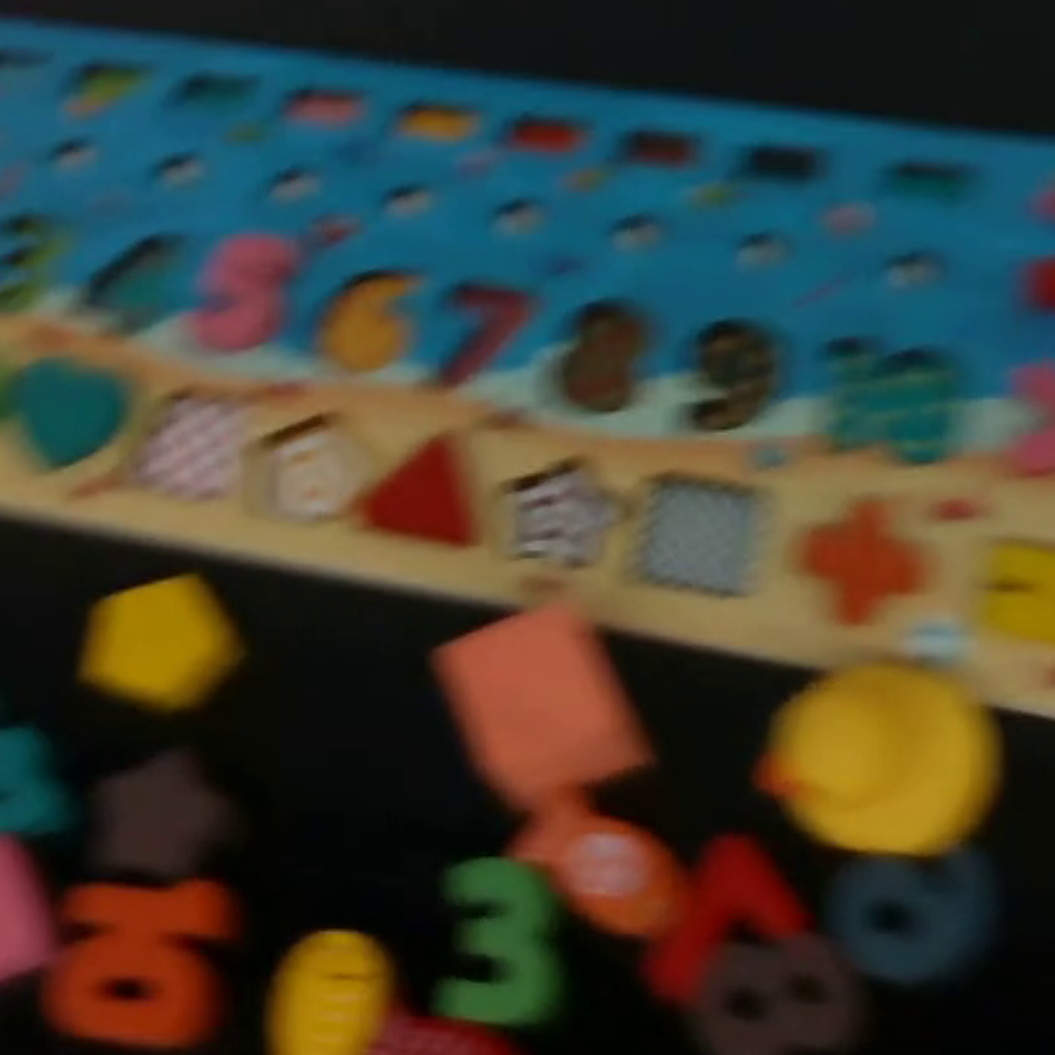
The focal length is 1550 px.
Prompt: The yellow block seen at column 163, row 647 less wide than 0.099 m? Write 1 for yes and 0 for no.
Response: 1

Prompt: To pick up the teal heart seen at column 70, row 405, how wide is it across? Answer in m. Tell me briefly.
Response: Roughly 0.029 m.

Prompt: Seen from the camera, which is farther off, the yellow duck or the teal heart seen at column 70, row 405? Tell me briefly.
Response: The teal heart, I'd say.

